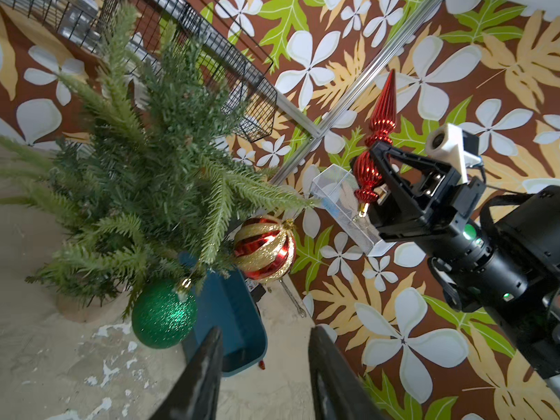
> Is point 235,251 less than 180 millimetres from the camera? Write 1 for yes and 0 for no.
0
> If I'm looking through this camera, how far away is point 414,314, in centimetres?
Looks like 67.0 centimetres.
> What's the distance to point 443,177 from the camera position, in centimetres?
Depth: 23.9 centimetres.
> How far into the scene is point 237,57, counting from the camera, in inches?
That's 20.9 inches.
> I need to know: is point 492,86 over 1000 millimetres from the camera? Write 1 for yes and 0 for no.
0
